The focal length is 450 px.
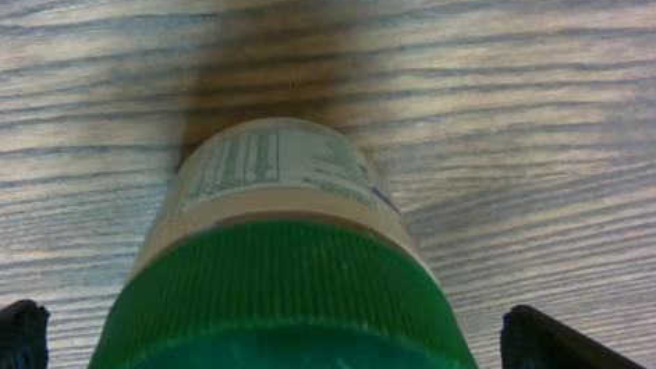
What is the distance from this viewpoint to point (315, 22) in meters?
0.12

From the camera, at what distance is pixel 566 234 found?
6.26 inches

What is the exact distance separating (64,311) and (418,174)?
12.7 centimetres

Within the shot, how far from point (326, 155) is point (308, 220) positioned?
0.113 feet

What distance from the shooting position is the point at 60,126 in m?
0.12

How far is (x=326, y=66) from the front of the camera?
0.12 m

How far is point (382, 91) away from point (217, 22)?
0.162ft

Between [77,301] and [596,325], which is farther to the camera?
[596,325]

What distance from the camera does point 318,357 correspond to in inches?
2.37

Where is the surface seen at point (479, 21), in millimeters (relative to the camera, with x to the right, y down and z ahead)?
(41, -45, 125)

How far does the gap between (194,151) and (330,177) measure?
2.01 inches

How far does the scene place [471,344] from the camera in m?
0.17

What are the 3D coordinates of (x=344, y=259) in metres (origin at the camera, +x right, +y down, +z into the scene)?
(0.002, 0.012, 0.074)

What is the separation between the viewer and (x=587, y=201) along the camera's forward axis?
15.4 centimetres

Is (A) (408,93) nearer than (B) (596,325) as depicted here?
Yes

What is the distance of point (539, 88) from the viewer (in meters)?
0.14

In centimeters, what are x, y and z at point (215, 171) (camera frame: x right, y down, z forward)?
(-2.6, -0.3, 10.0)

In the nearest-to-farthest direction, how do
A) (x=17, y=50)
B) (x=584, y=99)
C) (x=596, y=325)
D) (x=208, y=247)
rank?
(x=208, y=247)
(x=17, y=50)
(x=584, y=99)
(x=596, y=325)

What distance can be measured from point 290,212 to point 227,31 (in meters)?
0.06

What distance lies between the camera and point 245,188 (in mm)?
89

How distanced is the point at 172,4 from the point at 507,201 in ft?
0.39

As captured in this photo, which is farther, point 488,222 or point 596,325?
point 596,325

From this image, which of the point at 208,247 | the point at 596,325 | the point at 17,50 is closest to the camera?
the point at 208,247
